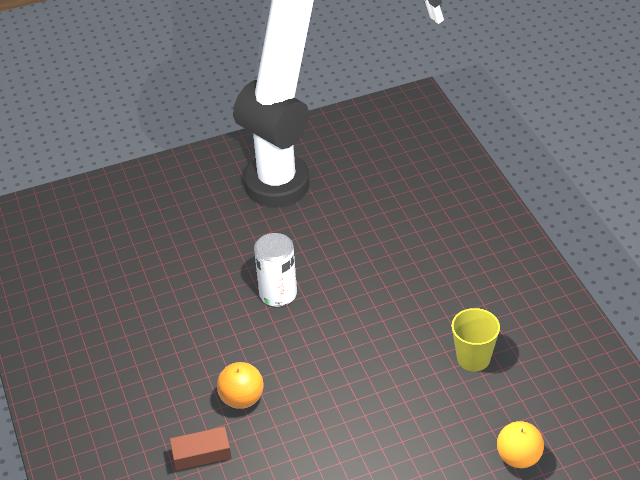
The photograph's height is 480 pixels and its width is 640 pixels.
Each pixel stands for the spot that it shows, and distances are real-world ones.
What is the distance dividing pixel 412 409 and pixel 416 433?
0.05 meters

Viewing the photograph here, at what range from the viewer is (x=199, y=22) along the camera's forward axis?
4065 millimetres

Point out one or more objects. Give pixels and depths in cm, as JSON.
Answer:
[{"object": "can", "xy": [275, 269], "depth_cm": 216.1}, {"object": "cup", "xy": [475, 338], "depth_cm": 213.6}]

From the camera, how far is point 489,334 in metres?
2.11

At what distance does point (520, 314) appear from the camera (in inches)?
86.46

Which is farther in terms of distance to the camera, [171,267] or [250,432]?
[171,267]

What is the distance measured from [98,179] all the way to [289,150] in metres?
0.39

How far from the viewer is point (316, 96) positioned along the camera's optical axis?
378.1 cm

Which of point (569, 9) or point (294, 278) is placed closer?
point (294, 278)

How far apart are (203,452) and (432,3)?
3.455ft

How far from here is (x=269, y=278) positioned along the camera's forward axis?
7.146ft

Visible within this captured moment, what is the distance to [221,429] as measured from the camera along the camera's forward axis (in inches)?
79.40

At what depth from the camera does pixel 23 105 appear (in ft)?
12.50

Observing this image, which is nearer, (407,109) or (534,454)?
(534,454)

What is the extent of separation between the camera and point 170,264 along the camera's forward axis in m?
2.31

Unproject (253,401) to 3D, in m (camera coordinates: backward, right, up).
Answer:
(-2.052, -0.106, -0.257)

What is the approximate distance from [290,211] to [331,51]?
1.62 meters

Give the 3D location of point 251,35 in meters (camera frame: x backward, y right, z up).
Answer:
(-4.005, -0.213, 0.635)
